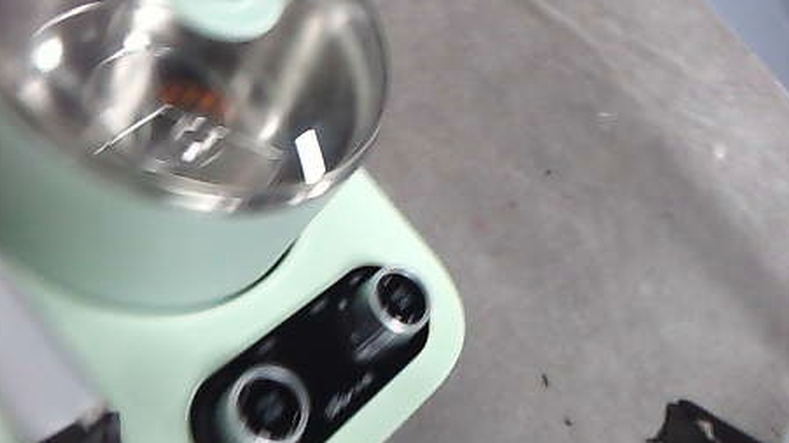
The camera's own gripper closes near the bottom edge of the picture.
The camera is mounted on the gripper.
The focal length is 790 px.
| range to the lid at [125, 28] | 11.8 inches. |
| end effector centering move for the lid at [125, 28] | Left by 4.0 inches, up by 1.6 inches. |
